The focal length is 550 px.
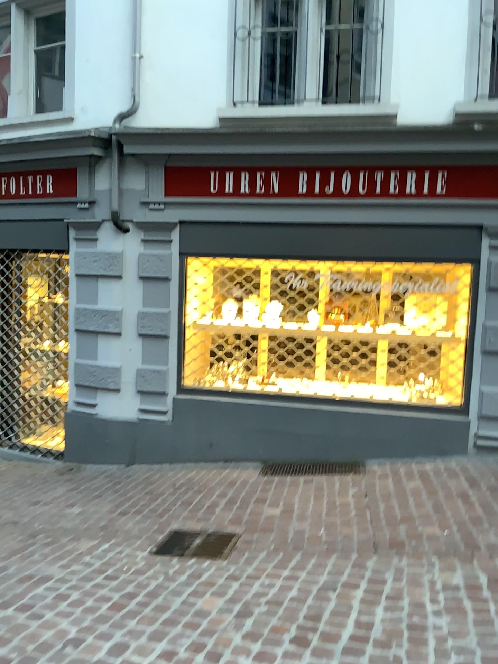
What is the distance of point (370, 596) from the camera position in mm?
2723

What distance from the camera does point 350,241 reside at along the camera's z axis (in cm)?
483

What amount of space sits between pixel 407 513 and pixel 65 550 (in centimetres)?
221

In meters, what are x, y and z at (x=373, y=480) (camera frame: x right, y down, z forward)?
(0.95, 1.18, 4.20)

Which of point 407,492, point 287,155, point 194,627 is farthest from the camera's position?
point 287,155

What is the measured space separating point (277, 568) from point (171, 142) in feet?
11.6

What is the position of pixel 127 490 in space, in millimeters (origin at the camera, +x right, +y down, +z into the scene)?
(-968, 1327, 4430)

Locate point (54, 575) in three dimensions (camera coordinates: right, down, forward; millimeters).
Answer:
(-1081, 1403, 3088)

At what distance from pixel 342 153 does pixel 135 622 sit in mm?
3698

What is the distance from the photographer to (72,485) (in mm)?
4605

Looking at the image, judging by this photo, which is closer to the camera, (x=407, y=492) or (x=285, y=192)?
(x=407, y=492)

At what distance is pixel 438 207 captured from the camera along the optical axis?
182 inches

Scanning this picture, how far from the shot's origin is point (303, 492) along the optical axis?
4.11 metres

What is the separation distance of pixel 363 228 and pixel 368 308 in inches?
27.6

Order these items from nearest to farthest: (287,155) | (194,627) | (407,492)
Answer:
(194,627) → (407,492) → (287,155)

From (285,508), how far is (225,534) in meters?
0.53

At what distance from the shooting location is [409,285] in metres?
4.80

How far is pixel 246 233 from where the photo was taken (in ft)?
16.3

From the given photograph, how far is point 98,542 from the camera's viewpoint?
3.53 metres

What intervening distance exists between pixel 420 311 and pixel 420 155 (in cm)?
129

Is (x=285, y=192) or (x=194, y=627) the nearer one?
(x=194, y=627)

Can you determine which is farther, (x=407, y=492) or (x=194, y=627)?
(x=407, y=492)

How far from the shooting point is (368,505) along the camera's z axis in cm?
379
